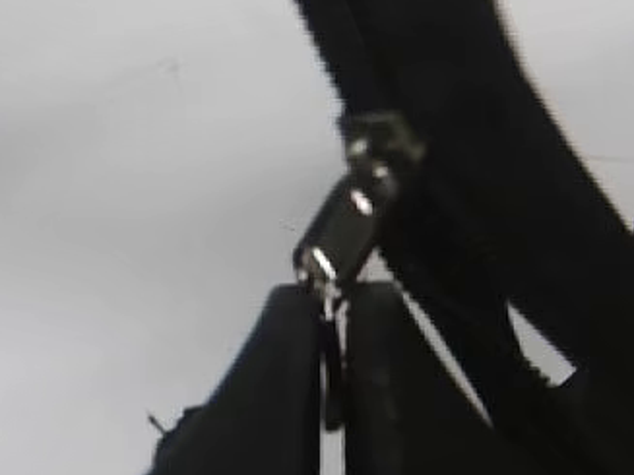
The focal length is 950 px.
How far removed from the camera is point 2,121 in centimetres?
43.2

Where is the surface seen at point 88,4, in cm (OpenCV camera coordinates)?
(-11.1, -11.4, 46.1)

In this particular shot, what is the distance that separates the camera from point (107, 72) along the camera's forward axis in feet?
1.42

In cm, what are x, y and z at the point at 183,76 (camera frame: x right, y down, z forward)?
(-6.0, -7.2, 42.3)

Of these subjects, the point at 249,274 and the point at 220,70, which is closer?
the point at 249,274

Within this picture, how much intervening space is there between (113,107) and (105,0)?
6.9cm

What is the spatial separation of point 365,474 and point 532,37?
1.124 feet

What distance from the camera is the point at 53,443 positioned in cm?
34.5

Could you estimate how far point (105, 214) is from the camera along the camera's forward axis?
1.288 feet

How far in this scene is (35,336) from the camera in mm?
369

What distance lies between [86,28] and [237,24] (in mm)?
76

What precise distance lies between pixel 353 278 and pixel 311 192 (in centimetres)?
26.2

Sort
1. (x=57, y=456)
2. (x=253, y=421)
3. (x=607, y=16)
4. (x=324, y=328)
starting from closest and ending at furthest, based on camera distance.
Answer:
1. (x=253, y=421)
2. (x=324, y=328)
3. (x=57, y=456)
4. (x=607, y=16)

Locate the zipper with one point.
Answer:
[351, 212]

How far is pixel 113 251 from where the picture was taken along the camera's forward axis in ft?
1.25

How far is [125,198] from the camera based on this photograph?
395 millimetres

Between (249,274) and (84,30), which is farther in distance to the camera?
(84,30)

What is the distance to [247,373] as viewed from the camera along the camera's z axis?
0.10 metres
